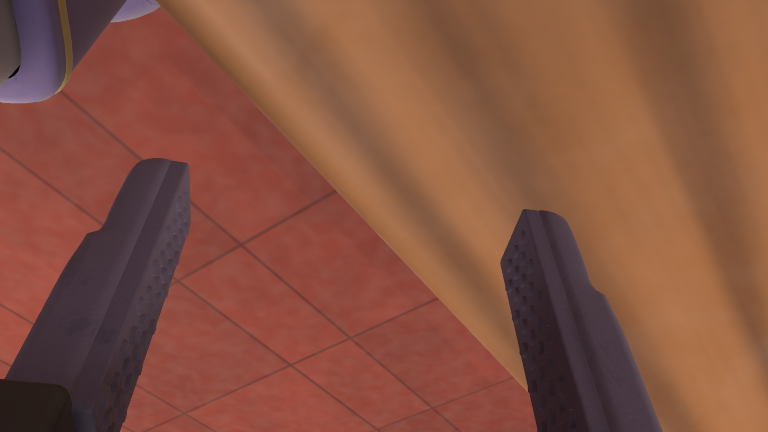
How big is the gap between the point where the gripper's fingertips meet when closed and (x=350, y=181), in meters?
0.091

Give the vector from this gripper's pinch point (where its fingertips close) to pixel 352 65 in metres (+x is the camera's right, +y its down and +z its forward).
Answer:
(-0.004, -0.046, 0.058)

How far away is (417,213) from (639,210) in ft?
0.275

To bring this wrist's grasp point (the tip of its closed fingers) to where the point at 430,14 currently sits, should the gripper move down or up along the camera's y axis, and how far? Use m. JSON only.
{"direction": "up", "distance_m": 0.059}

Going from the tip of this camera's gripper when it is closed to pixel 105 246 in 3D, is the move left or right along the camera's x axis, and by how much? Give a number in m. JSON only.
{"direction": "left", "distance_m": 0.039}

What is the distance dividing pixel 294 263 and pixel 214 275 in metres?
0.199

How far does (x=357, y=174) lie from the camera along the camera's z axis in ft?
0.711

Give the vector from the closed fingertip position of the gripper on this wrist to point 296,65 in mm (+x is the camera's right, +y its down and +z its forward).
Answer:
(-21, -46, 58)

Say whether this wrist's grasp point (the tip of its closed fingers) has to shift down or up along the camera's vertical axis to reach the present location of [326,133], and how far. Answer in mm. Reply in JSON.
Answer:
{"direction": "up", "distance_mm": 28}

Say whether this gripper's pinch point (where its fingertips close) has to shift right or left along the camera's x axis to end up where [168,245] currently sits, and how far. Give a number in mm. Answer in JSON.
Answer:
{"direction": "left", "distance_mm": 33}

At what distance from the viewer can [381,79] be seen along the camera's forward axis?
0.192 m

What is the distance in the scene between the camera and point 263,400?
1820 millimetres

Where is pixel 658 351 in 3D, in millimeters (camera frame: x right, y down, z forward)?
(129, 64, 287)

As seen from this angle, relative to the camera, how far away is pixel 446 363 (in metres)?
1.714

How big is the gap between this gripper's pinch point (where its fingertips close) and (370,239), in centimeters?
126.9

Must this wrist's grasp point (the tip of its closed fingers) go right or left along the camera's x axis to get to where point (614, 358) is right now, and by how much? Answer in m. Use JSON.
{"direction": "right", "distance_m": 0.044}

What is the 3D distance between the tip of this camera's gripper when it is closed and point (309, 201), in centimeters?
120.2

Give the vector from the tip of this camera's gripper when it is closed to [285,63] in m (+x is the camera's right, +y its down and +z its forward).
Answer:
(-0.024, -0.047, 0.058)

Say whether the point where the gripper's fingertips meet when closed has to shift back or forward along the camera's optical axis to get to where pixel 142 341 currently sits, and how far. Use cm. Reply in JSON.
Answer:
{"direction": "back", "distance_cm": 3.1}

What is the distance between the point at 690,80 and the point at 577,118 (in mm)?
36
